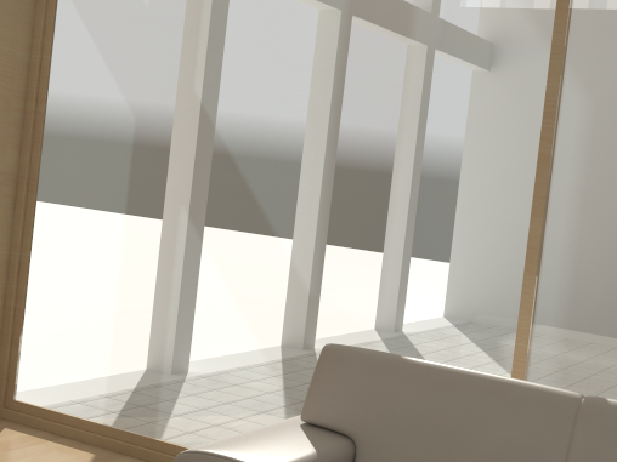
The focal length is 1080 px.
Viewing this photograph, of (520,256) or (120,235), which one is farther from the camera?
(120,235)

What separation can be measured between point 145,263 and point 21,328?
33.2 inches

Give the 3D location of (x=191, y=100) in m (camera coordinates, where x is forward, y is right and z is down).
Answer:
(4.92, -0.54, -0.60)

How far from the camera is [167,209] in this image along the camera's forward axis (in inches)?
196

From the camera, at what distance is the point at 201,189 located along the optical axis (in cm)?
489

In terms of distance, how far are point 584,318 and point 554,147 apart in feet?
2.14

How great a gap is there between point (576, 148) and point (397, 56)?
2.76ft

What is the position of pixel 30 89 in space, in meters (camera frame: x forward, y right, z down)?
(5.35, -1.39, -0.71)

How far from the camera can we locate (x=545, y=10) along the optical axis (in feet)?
13.6

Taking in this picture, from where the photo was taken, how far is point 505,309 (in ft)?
13.9

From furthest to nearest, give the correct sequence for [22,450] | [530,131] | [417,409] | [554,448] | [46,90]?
[46,90] → [22,450] → [530,131] → [417,409] → [554,448]

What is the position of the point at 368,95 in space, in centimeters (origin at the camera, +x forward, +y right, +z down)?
(450, 25, -57)

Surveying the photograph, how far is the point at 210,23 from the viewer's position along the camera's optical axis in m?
4.87

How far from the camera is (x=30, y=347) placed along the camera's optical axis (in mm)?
5370

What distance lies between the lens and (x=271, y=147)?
15.5 ft

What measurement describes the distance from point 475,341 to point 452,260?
33 centimetres

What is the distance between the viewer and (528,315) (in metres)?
4.15

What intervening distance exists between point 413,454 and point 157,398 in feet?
6.28

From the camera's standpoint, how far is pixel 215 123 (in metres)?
4.86

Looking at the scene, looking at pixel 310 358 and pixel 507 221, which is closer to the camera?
pixel 507 221

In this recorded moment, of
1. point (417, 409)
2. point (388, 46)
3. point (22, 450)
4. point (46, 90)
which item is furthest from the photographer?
point (46, 90)

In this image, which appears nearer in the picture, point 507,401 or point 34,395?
point 507,401

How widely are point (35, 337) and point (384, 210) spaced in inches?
78.6
